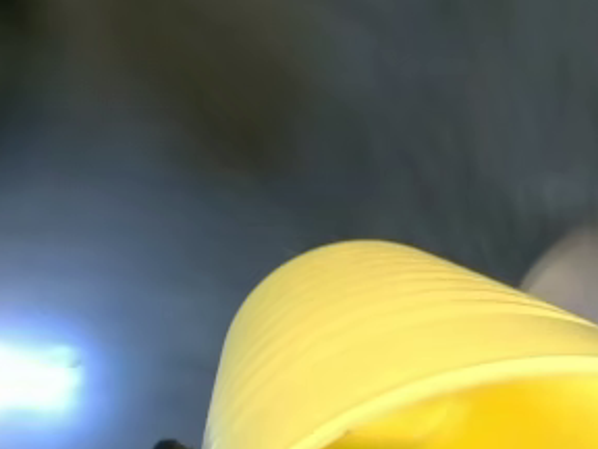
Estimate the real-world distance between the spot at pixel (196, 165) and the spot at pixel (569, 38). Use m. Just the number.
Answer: 0.174
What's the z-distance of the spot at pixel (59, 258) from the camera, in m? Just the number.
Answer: 0.246
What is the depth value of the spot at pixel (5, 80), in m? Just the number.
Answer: 0.231
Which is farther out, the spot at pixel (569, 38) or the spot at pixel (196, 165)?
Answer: spot at pixel (569, 38)
